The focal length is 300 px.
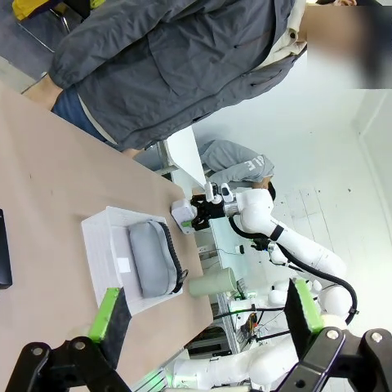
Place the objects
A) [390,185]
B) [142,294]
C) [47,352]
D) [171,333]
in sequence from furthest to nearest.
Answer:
1. [390,185]
2. [171,333]
3. [142,294]
4. [47,352]

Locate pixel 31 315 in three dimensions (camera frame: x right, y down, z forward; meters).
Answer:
(-0.250, 0.183, 0.378)

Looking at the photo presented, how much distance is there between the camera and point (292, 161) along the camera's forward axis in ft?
12.18

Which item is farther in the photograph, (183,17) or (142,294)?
(142,294)

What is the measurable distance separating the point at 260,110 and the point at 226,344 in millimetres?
2342

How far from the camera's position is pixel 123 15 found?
0.52 metres

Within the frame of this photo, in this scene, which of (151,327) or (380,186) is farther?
(380,186)

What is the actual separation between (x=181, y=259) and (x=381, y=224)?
10.429 feet

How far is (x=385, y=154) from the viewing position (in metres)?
2.92

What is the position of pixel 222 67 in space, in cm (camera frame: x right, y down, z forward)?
(6.8, -31.9, 68.8)

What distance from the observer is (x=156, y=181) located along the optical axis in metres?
1.06

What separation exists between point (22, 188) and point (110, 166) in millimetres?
338

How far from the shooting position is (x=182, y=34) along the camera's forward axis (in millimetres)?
617

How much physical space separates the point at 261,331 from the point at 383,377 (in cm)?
306.2

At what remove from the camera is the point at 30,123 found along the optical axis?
499 mm

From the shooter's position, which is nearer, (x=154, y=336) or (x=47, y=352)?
(x=47, y=352)

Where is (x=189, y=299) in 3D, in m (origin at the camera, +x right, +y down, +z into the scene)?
(-0.020, 0.373, 1.017)

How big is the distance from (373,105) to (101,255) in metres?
3.38

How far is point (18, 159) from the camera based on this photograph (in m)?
0.45

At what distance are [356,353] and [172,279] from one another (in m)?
0.64

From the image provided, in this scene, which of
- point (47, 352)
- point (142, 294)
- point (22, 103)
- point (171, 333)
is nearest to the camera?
point (47, 352)

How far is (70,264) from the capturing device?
50.8 cm

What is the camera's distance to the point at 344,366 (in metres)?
0.09
